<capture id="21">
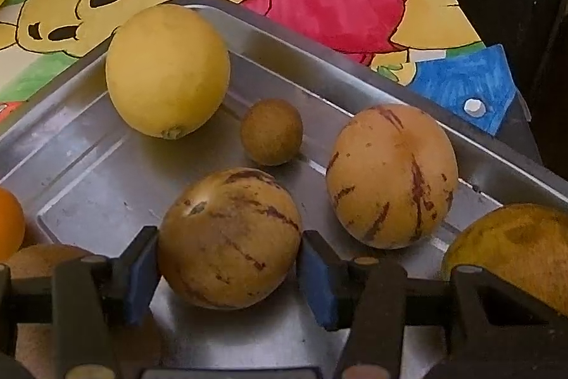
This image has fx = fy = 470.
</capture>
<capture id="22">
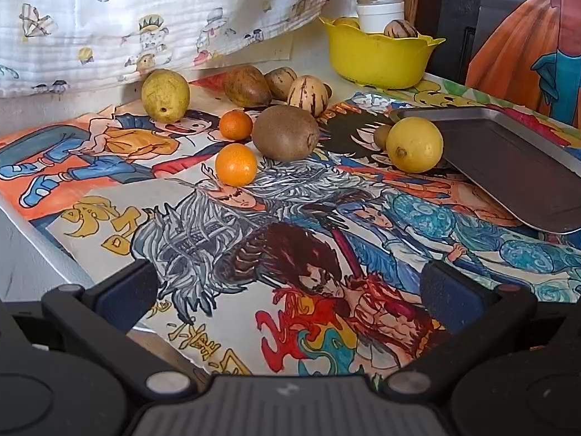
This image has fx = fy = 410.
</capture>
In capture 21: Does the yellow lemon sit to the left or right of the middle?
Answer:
left
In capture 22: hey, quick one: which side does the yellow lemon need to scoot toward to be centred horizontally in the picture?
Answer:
left
